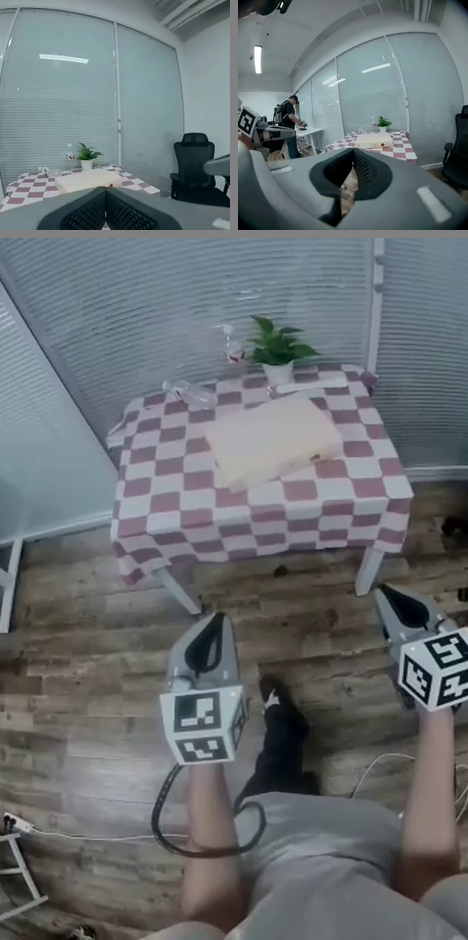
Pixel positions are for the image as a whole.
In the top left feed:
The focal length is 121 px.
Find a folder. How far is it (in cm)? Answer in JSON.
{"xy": [86, 180], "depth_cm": 63.0}
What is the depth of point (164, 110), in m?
1.43
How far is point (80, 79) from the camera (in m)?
1.06
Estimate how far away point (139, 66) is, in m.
1.30
